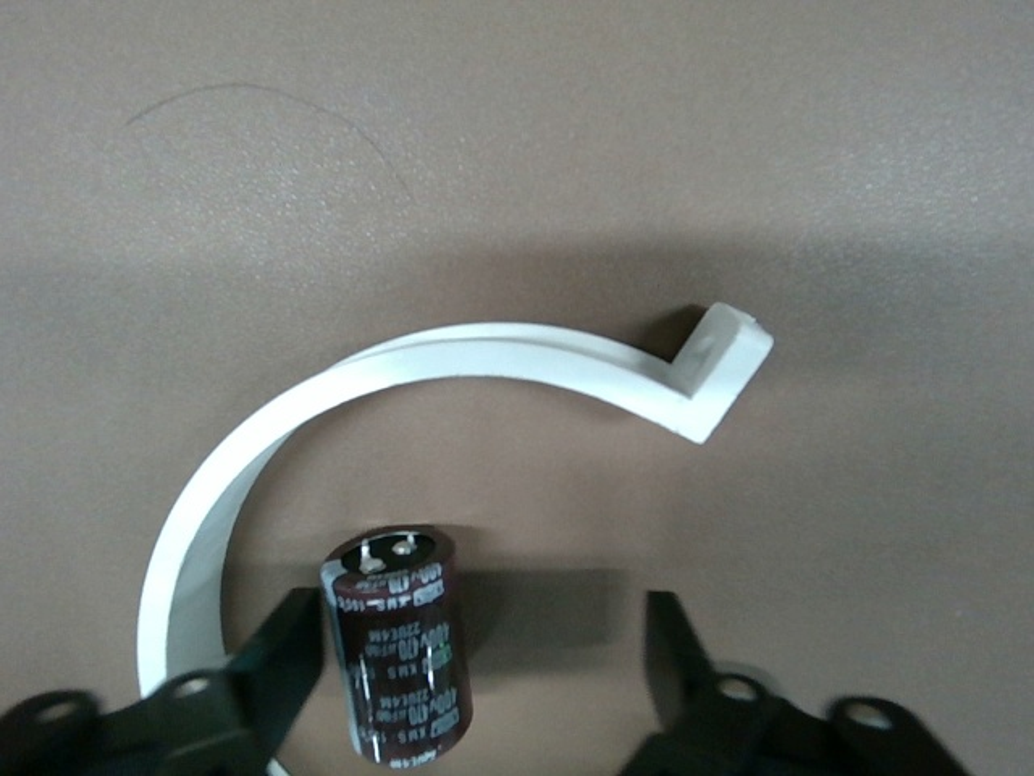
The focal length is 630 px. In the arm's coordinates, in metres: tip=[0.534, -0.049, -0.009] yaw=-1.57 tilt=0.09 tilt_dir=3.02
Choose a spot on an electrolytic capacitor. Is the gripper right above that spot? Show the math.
Electrolytic capacitor: at (399, 649)
Where the gripper would land: (482, 631)
Gap right in the image ≈ -0.016 m
Gap up in the image ≈ 0.013 m (measured in the arm's xy plane; from this camera angle, the point appears below the landing spot)
Image right, in the arm's axes = (cos(yaw), sin(yaw)) = (cos(-1.57), sin(-1.57)) = (0.001, -1.000)
Image up, in the arm's axes = (-sin(yaw), cos(yaw)) = (1.000, 0.001)
Move = gap right × image right + gap up × image up = -0.016 × (0.001, -1.000) + 0.013 × (1.000, 0.001) = (0.013, 0.016) m
Target = tip + move = (0.534, -0.049) + (0.013, 0.016) = (0.547, -0.033) m
Length of the move = √(0.013² + 0.016²) = 0.021 m
Lined up (within 0.02 m)? 0.021 ≥ 0.02, so no
